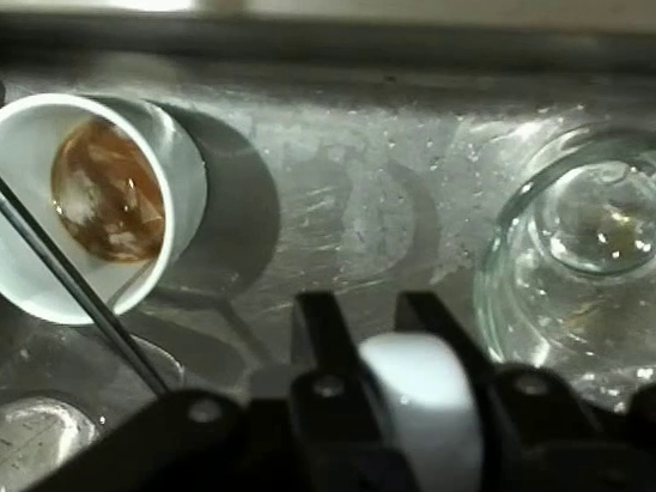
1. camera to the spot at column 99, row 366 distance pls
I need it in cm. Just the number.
40.6
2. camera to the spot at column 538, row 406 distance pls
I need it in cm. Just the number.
12.6
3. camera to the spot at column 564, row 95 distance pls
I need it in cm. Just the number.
33.9
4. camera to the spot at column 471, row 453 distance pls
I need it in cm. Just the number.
13.3
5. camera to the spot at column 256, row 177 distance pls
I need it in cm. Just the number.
37.2
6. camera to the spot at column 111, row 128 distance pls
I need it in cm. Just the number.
36.5
